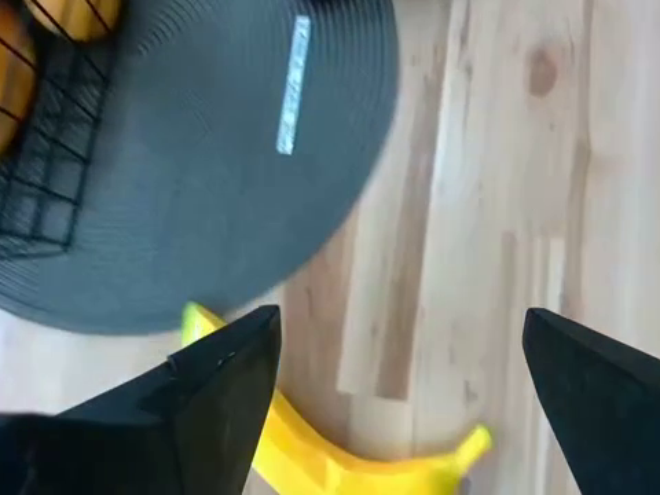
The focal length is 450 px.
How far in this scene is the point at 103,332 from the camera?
0.985ft

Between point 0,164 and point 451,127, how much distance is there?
0.305 m

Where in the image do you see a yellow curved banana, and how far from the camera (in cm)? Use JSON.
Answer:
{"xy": [340, 461], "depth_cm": 24.6}

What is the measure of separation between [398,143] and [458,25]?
0.301 ft

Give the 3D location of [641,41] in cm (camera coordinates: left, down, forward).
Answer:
(-20.5, -13.5, 27.4)

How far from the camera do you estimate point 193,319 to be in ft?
0.895

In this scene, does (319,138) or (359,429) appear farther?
(319,138)

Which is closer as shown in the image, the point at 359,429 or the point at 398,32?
the point at 359,429

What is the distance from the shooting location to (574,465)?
3.26 inches

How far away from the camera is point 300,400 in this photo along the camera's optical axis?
278 millimetres

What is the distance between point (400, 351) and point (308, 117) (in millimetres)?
163

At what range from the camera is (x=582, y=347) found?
7.9 cm

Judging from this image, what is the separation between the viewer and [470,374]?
0.872 feet

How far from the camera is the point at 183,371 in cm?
7.2

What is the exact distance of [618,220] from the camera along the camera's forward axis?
0.862 ft

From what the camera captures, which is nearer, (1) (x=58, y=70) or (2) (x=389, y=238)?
(2) (x=389, y=238)

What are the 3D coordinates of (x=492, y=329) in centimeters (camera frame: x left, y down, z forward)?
(-10.1, 5.1, 26.7)

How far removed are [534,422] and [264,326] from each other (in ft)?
0.760
